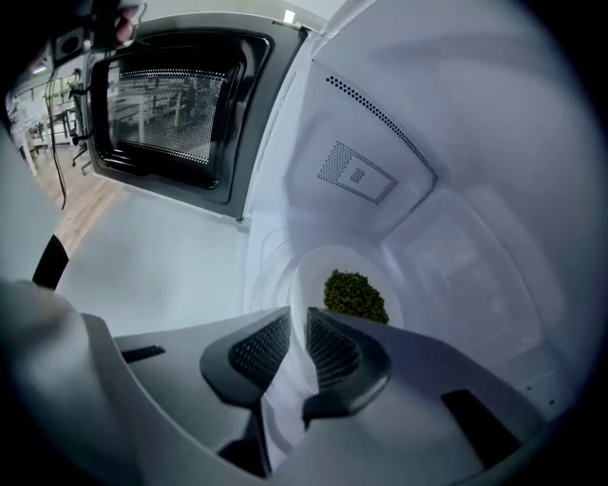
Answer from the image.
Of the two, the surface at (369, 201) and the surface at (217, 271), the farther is the surface at (369, 201).
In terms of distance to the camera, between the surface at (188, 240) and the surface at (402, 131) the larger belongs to the surface at (188, 240).
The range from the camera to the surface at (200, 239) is 17.5 centimeters.
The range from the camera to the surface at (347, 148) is 15.0 centimeters.
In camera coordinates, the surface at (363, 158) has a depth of 16.5 centimeters.
